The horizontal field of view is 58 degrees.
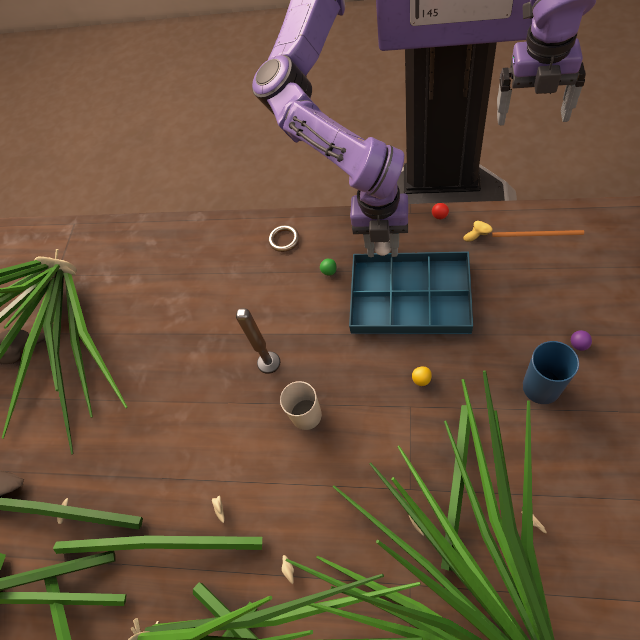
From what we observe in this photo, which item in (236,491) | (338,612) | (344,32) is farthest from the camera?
(344,32)

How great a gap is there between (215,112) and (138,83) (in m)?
0.489

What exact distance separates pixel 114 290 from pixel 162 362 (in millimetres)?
216

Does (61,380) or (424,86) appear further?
(424,86)

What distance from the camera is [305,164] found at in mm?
2368

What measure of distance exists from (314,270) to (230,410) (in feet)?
1.065

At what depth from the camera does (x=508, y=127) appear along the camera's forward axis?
7.565 ft

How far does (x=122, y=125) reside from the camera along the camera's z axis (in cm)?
264.6

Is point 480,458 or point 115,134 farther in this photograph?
point 115,134

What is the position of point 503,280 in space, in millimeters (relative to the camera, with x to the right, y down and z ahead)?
(346, -74, 1076)

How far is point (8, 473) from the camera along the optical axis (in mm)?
1012

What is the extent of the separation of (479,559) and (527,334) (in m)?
0.392

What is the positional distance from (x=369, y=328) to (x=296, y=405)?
0.192 meters

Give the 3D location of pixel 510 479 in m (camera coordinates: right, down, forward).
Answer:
(0.302, 0.253, 0.906)

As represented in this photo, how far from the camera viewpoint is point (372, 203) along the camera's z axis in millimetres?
904

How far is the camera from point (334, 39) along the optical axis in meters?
2.720

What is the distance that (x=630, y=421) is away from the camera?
0.922 meters

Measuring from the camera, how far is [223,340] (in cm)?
110.1

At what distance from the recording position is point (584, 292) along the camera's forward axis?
3.414ft

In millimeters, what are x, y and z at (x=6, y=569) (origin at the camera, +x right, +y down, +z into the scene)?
(-523, 416, 953)

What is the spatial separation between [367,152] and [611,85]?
199.7 centimetres

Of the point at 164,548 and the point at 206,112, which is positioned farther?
the point at 206,112

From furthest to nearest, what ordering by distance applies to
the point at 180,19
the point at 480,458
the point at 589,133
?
the point at 180,19 → the point at 589,133 → the point at 480,458
